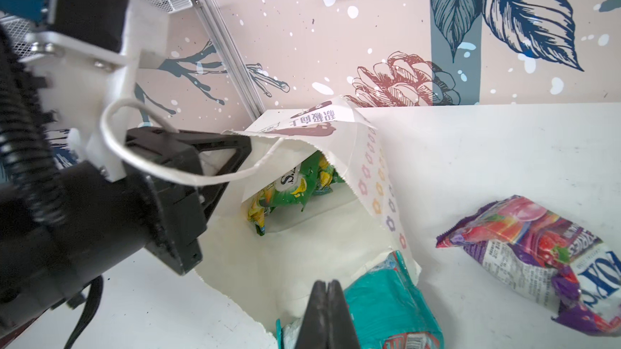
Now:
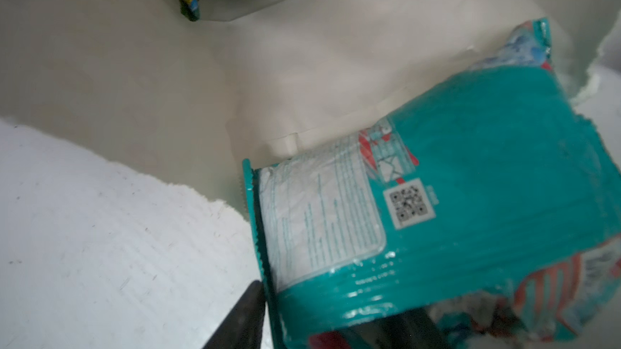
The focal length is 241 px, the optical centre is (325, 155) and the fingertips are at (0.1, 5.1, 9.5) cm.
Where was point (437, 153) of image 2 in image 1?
[355, 302]
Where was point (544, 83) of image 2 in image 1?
[393, 275]
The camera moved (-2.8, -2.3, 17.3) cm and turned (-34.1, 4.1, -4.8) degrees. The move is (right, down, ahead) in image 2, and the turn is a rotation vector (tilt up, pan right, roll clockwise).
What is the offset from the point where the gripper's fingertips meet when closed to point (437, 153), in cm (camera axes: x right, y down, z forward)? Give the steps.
Same point in image 1: (355, 302)
Lens distortion: small
Without the rotation = (355, 302) rotated by (34.1, -4.1, 4.8) degrees = (329, 144)
Disparity in x = 329 - 437 = -108 px
Pixels from centre = 329 - 325 = 4 px
Depth = (focal length * move right - pixels from centre * move ahead) / disparity = (241 * (-2.8) - 4 * 17.3) / (-108) = (-674.8 - 69.2) / (-108) = -744 / (-108) = 6.9 cm
Right of the camera = (x - centre x) * depth / focal length = (437 - 325) * 6.9 / 241 = 3.2 cm
Down from the camera = (y - centre y) * depth / focal length = (153 - 155) * 6.9 / 241 = -0.1 cm
From the fingertips = (right, down, depth) - fingertips = (3.2, -0.1, 6.9) - (0.1, 5.1, 9.5) = (3.1, -5.2, -2.6) cm
Between the fingers? no
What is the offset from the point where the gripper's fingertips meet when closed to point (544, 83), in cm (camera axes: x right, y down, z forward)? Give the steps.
Same point in image 1: (393, 275)
Lens distortion: small
Without the rotation = (393, 275) rotated by (34.1, -4.1, 4.8) degrees = (365, 126)
Disparity in x = 365 - 544 = -179 px
Pixels from centre = 365 - 325 = 40 px
Depth = (focal length * move right - pixels from centre * move ahead) / disparity = (241 * (-2.8) - 40 * 17.3) / (-179) = (-674.8 - 692) / (-179) = -1366.8 / (-179) = 7.6 cm
Right of the camera ≈ 7.0 cm
Down from the camera ≈ -2.1 cm
From the fingertips = (right, down, depth) - fingertips = (7.0, -2.1, 7.6) - (0.1, 5.1, 9.5) = (6.9, -7.2, -1.9) cm
Between the fingers? no
